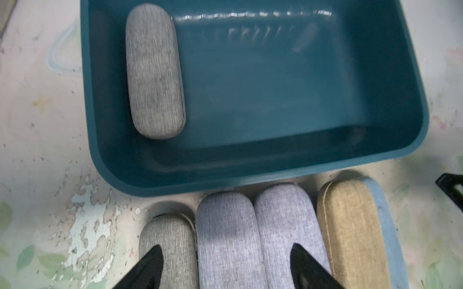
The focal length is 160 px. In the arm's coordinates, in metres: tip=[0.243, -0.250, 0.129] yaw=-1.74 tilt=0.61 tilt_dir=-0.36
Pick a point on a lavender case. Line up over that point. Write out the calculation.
Lavender case: pixel (225, 217)
Where the gripper would land: (219, 218)
Error right in the picture: about 0.006 m
Error up in the picture: about 0.000 m
Picture right, in the arm's axes = (cos(yaw), sin(yaw)) = (cos(-1.74), sin(-1.74)) = (-0.168, -0.986)
Picture up, in the arm's axes = (-sin(yaw), cos(yaw)) = (0.986, -0.168)
Move = error right * picture right + error up * picture up = 0.006 * (-0.168, -0.986) + 0.000 * (0.986, -0.168) = (-0.001, -0.006) m
Goal = tip + move = (0.243, -0.250) + (-0.001, -0.006) = (0.242, -0.256) m
Distance to move = sqrt((-0.001)^2 + (-0.006)^2) = 0.006 m
Lined up already (within 0.02 m)? 0.006 < 0.02, so yes
